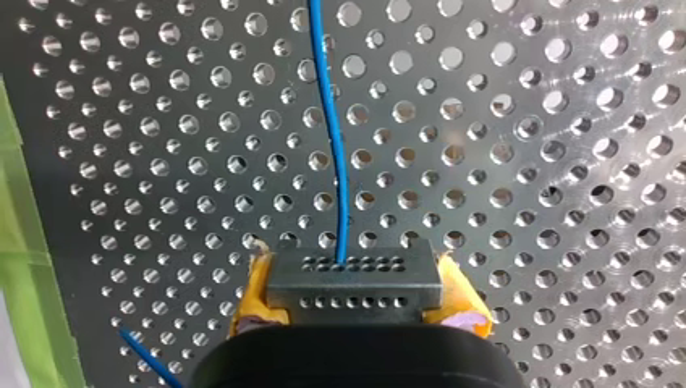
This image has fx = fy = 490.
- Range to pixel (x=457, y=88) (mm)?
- It's about 201mm away.
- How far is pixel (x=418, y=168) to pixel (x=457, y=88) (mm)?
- I'd say 38mm.
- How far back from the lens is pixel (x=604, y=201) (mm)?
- Close to 208mm.
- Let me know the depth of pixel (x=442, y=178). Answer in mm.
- It's 216mm away.
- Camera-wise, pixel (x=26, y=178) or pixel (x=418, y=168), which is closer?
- Pixel (x=418, y=168), by the look of it.
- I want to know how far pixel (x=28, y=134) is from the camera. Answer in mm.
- Depth: 245mm.
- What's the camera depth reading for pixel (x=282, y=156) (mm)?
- The camera is 226mm from pixel (x=282, y=156).
